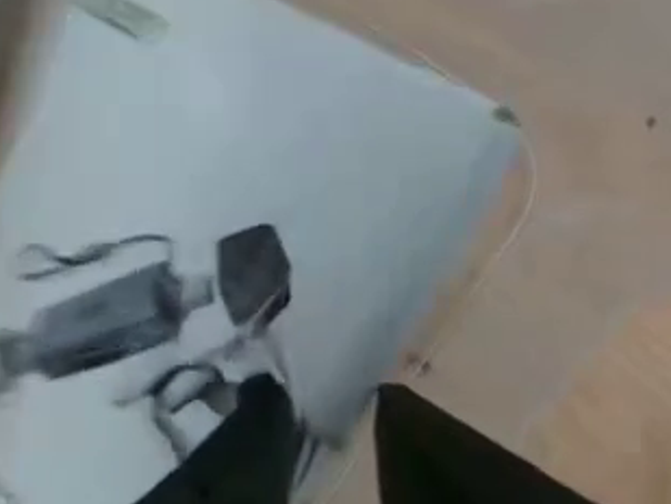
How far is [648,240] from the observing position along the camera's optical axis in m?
0.18

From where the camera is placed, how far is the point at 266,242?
4.96 inches

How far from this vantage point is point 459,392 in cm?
18.5

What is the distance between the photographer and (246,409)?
0.09 meters

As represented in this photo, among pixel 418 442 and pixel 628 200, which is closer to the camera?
pixel 418 442

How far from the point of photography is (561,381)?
0.19 meters

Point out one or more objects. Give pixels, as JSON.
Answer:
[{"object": "white card packet", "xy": [218, 181]}]

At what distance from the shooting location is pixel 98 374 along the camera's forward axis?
0.414 ft

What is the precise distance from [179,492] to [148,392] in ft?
0.20

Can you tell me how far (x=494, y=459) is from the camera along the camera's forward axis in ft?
0.25

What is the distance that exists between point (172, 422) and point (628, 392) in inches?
4.79

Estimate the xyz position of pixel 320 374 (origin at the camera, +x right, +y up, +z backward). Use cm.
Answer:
(-0.3, -2.2, -12.6)

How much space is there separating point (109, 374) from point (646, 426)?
139mm

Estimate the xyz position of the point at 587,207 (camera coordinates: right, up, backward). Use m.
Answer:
(0.062, 0.011, -0.183)

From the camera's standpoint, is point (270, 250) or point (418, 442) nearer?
point (418, 442)

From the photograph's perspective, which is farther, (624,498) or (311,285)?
(624,498)

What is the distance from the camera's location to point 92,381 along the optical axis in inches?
4.97

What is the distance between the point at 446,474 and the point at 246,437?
24mm
